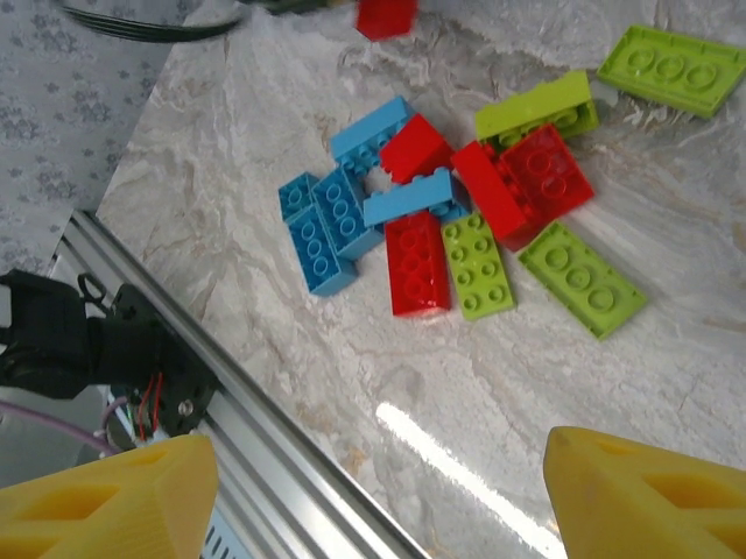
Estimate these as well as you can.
[request] Suppose a detector swapped the horizontal pixel positions of the green brick @ (x=690, y=75) and the lime brick @ (x=483, y=288), with x growing rightward. Would the x-value it gives the lime brick @ (x=483, y=288) be too small or too large?
(a) too large
(b) too small
[reply] (a) too large
[request] If a robot wrongly reported which side of the lime brick @ (x=483, y=288) the green brick @ (x=690, y=75) is on, what did it report, left or right?
(a) right
(b) left
[reply] (b) left
